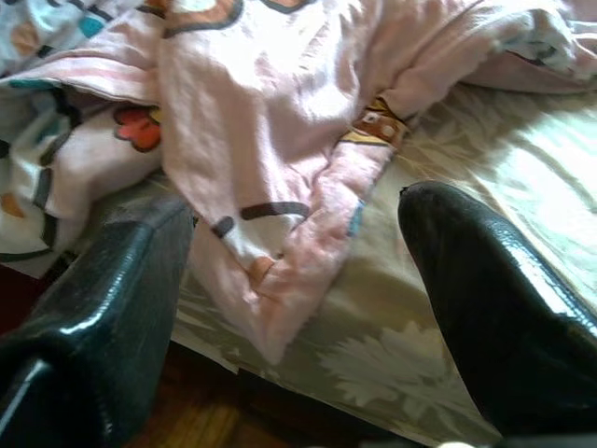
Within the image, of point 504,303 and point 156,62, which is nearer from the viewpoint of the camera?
point 504,303

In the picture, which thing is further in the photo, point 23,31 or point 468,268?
point 23,31

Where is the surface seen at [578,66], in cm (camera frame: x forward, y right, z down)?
(36.7, 28.3, -15.6)

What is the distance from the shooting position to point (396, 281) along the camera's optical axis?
0.280 metres

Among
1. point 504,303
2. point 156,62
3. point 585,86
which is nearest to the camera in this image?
point 504,303

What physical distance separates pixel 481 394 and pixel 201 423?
2.150 ft

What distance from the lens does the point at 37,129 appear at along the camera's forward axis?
12.05 inches

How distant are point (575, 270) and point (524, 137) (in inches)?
5.52

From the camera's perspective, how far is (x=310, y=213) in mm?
285

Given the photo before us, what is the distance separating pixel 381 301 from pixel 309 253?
0.069 m

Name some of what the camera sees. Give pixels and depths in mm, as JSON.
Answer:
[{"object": "pale floral sheet", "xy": [392, 346], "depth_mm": 300}]

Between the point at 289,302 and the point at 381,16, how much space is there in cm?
26.4

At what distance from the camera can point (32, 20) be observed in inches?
14.66

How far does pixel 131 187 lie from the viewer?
324mm

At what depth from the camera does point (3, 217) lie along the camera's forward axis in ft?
0.990

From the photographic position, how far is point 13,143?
12.01 inches

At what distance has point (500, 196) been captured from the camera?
0.310 m

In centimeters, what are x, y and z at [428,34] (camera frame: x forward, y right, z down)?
(31.6, 11.4, -16.2)
